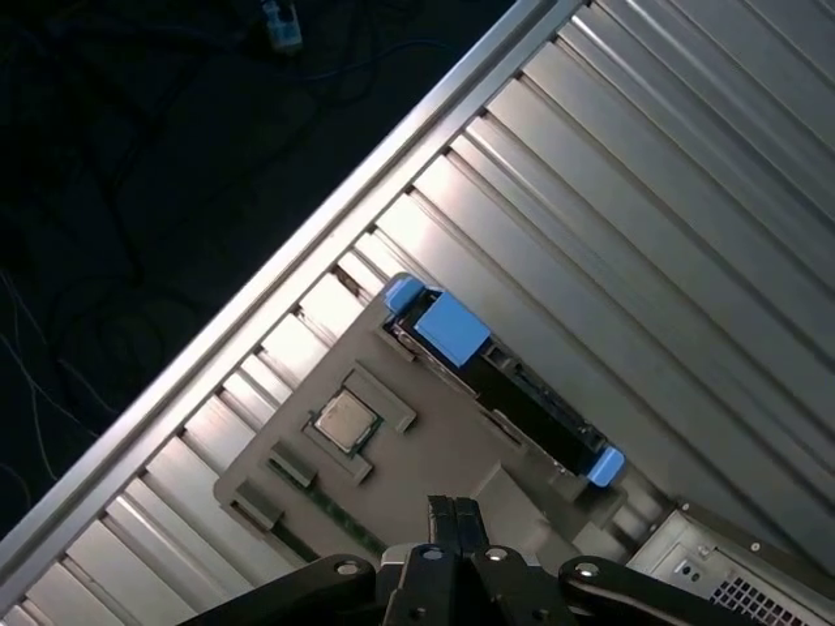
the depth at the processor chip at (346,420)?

35.4 centimeters, roughly.

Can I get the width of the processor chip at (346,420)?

Approximately 3.5 centimeters.

